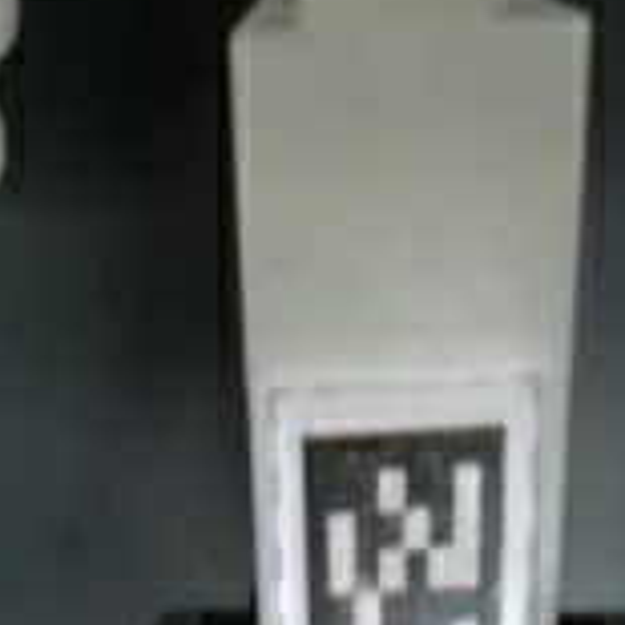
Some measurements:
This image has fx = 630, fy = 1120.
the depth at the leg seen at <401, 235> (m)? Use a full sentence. The leg seen at <401, 235> has a depth from the camera of 0.06 m.
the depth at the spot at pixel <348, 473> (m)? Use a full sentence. The spot at pixel <348, 473> has a depth from the camera of 0.06 m.
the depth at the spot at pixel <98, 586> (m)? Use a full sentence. The spot at pixel <98, 586> has a depth from the camera of 0.10 m.
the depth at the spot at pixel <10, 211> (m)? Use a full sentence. The spot at pixel <10, 211> has a depth from the camera of 0.09 m.
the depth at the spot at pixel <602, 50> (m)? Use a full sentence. The spot at pixel <602, 50> has a depth from the camera of 0.09 m.
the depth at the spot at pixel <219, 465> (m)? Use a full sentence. The spot at pixel <219, 465> has a depth from the camera of 0.10 m.
